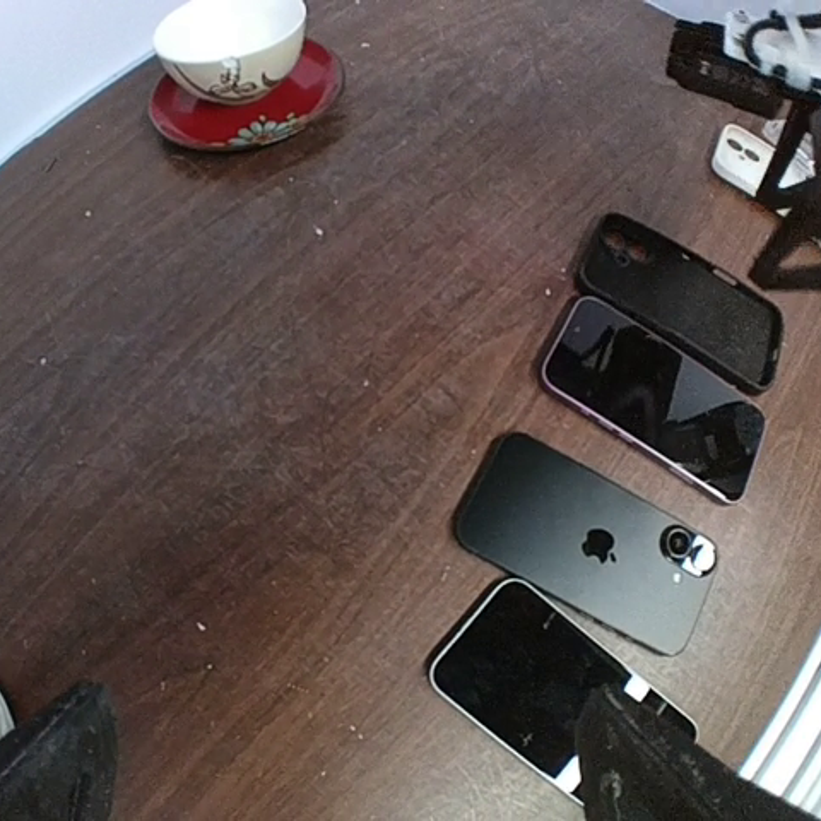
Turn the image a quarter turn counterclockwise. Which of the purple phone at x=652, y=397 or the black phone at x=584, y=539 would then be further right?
the black phone

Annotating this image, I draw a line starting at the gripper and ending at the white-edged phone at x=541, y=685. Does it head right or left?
right

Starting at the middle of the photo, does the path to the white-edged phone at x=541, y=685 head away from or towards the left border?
away from

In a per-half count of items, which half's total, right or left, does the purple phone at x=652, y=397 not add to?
left

